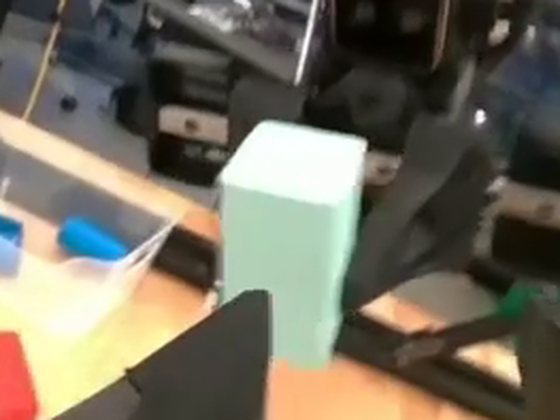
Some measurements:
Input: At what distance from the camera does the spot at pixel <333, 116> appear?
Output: Approximately 26.7 cm
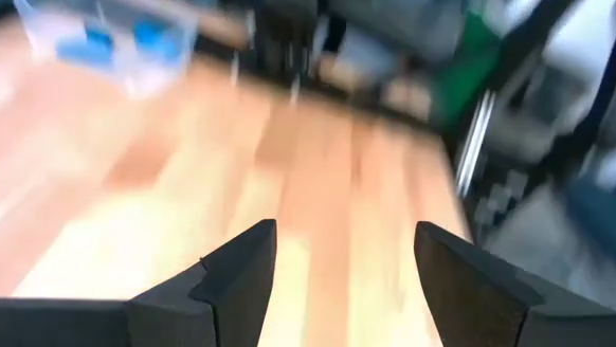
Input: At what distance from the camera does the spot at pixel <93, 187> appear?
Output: Approximately 35.5 cm
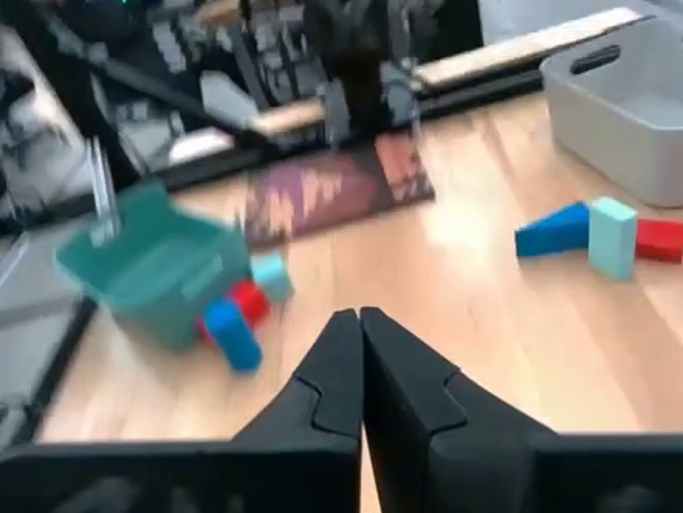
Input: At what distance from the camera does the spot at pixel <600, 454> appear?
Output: Approximately 3.6 cm
